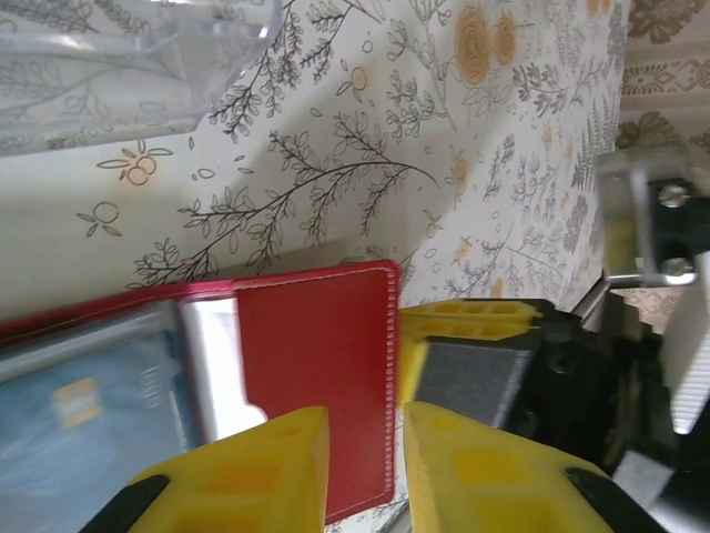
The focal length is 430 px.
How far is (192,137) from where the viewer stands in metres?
0.126

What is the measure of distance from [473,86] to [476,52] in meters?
0.018

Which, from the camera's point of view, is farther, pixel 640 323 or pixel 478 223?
pixel 478 223

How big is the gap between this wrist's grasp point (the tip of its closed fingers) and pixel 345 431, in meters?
0.070

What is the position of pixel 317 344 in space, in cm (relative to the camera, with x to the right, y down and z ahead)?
(-1.4, 2.6, 14.8)

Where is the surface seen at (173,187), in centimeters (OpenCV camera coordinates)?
(-5.4, -2.3, 12.5)

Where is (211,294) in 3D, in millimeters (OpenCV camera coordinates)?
(-44, 8, 128)

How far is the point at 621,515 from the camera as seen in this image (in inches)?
2.07

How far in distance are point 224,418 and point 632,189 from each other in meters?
0.137

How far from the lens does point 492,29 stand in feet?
0.804

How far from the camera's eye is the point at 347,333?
15.2 cm

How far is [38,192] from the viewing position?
0.101m

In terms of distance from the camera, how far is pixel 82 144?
0.105m

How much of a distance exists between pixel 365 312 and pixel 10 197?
104 mm

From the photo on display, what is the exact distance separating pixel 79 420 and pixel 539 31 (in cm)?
33.7

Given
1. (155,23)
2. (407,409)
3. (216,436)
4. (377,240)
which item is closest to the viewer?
(407,409)

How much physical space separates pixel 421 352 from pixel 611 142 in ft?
1.507

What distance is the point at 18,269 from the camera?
10.0cm

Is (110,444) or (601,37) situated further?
(601,37)

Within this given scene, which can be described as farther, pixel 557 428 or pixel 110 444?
pixel 557 428

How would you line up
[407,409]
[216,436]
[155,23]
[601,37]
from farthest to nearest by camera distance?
[601,37] > [216,436] > [155,23] > [407,409]

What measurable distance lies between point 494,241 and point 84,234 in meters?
0.246

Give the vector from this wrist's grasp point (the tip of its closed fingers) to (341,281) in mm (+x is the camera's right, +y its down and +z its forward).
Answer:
(-8, -29, 54)

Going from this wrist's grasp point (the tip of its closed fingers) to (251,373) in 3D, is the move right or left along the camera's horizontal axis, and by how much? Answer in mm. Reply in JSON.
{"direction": "left", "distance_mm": 36}

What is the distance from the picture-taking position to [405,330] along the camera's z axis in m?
0.167

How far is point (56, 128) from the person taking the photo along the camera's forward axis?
0.330ft

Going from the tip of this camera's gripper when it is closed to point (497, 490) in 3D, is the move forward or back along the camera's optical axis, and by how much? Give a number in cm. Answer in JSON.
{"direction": "back", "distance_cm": 3.5}
